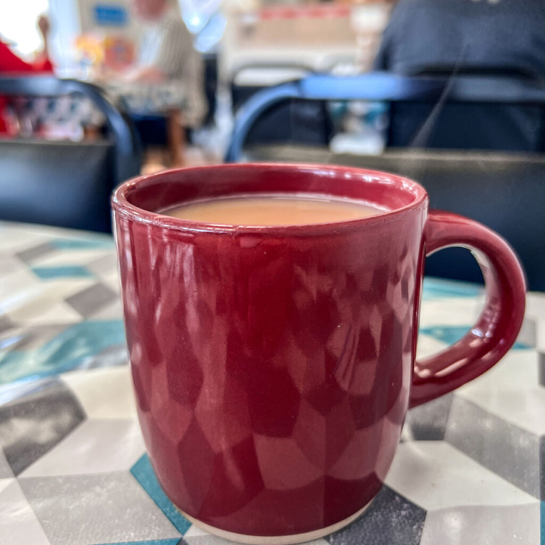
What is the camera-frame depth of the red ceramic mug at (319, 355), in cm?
19.1
